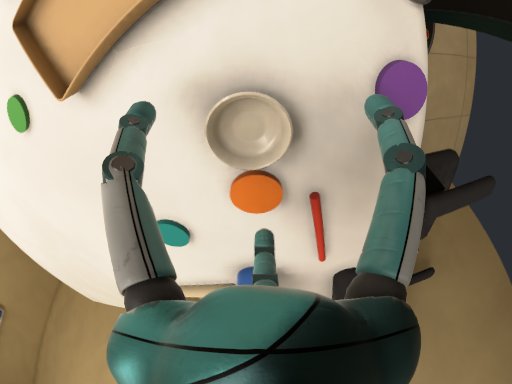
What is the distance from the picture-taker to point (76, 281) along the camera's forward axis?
580 millimetres

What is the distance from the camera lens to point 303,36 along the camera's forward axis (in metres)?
0.118

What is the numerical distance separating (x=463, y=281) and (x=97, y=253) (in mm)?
1400

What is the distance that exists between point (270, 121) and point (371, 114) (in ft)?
0.270

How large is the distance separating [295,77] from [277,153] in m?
0.064

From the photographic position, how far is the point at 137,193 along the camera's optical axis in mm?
65

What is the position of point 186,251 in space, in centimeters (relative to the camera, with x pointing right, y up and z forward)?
(-11.3, -9.7, 31.4)

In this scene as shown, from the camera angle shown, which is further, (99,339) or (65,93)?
(99,339)

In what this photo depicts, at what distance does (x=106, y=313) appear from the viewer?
3.398ft

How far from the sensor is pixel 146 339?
0.032 meters

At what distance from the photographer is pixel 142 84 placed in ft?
0.459

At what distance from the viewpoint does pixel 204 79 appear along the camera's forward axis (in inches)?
5.59

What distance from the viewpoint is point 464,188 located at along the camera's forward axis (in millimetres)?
292

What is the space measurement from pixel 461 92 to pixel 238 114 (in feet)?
4.817

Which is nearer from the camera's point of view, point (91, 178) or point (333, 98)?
point (333, 98)

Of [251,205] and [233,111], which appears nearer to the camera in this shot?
[233,111]

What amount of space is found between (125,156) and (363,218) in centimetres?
27.7

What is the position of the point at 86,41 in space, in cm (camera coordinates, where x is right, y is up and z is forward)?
(-14.6, 13.0, 10.0)

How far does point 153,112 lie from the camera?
10.8 cm

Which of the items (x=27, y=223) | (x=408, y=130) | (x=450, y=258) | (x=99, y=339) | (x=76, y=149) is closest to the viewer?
(x=408, y=130)

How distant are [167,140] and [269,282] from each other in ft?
0.498

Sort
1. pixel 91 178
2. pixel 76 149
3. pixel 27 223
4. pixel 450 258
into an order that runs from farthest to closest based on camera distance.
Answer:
pixel 450 258 > pixel 27 223 > pixel 91 178 > pixel 76 149

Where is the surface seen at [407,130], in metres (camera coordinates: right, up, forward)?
(0.069, 0.028, 0.073)
